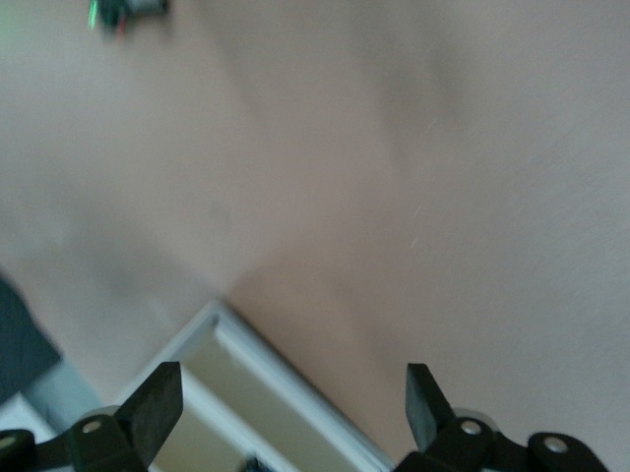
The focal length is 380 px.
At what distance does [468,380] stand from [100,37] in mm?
413

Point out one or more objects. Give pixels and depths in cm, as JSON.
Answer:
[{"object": "cabinet", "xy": [236, 339], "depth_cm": 39.2}]

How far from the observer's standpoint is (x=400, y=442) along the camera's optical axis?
0.400 m

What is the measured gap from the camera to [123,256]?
440 millimetres

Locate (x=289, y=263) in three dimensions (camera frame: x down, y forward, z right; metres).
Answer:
(0.020, 0.339, -0.025)

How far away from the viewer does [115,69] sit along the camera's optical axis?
314mm

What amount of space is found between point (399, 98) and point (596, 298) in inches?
7.09

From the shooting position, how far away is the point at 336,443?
41.0 cm

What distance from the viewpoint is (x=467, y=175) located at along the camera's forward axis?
9.46 inches

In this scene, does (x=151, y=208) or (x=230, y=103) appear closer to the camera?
(x=230, y=103)

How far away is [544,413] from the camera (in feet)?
1.000

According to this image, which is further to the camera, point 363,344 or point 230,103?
point 363,344

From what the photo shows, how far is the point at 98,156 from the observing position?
1.232 ft

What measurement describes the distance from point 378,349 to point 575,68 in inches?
10.01

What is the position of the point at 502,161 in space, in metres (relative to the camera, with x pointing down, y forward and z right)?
(-0.047, 0.228, 0.111)

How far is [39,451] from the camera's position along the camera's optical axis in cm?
10.3

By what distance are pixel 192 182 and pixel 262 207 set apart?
0.073m

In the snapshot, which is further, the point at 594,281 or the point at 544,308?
the point at 544,308
